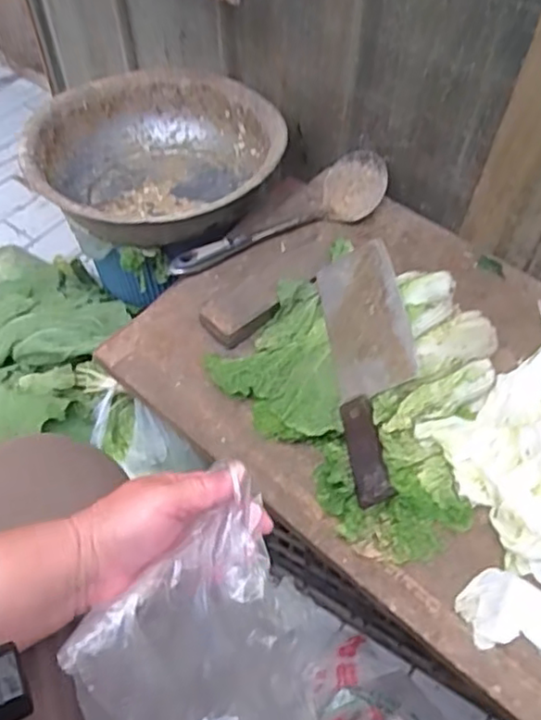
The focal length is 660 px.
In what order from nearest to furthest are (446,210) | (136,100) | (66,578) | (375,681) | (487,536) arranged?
(66,578)
(487,536)
(375,681)
(446,210)
(136,100)

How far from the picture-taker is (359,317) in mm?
707

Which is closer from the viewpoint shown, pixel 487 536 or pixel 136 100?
pixel 487 536

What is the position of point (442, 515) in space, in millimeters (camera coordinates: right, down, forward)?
(164, 149, 628)

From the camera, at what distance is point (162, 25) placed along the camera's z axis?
95.5 cm

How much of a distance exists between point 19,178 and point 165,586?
1198 millimetres

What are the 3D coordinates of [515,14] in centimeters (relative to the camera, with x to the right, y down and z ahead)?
(24.1, -34.0, 63.8)

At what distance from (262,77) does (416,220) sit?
0.951 ft

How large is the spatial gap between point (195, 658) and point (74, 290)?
0.71 metres

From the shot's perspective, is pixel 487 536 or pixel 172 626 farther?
pixel 487 536

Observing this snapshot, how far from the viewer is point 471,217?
0.83 metres

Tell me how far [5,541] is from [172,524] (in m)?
0.10

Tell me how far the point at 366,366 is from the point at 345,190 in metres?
0.30

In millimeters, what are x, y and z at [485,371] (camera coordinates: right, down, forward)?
(225, 12, 683)

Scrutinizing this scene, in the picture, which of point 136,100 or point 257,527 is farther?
point 136,100

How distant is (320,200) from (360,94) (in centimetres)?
13.9

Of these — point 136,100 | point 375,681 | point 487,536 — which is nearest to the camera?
point 487,536

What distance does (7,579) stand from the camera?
367 millimetres

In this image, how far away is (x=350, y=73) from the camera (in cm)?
81.0

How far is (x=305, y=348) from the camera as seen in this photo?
0.72m

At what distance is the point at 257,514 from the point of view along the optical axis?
420 millimetres

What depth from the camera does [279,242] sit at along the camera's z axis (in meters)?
0.83

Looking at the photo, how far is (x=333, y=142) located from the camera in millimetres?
892
